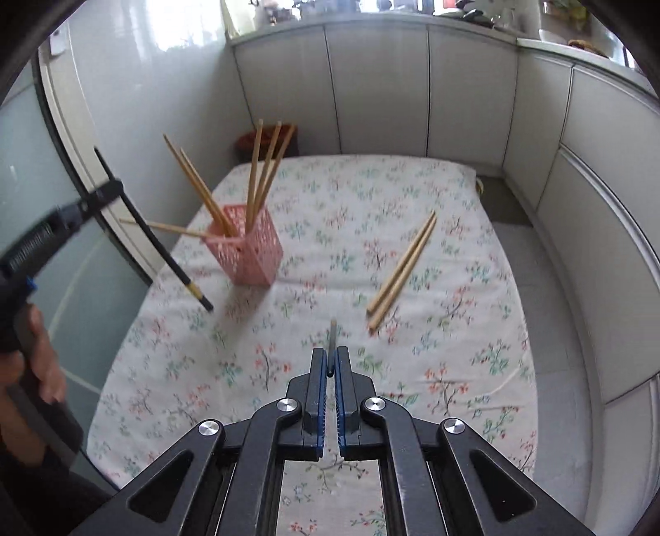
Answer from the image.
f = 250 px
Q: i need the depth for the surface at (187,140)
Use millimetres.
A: 603
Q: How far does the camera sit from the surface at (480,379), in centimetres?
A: 23.5
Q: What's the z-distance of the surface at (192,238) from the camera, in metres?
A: 0.453
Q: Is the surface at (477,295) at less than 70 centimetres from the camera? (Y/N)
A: Y
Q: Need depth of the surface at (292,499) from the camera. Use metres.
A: 0.187
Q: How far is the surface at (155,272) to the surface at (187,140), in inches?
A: 18.4
